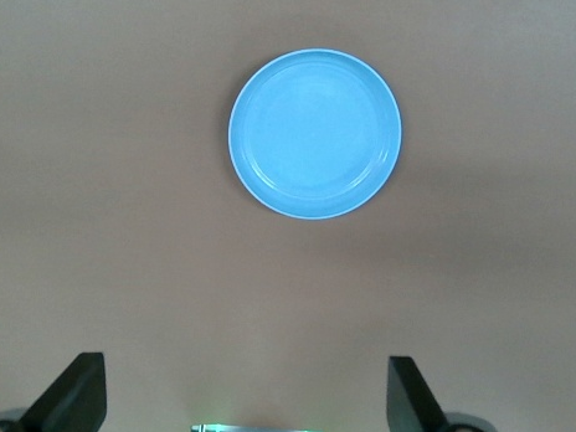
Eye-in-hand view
Q: At which pixel can you see the brown table, and how far away, in cm?
A: column 32, row 77, 53.7 cm
Q: Range to the surface at column 555, row 414, in cm?
A: 73.0 cm.
Q: Report the depth value at the surface at column 111, row 50. [cm]
A: 53.0 cm.
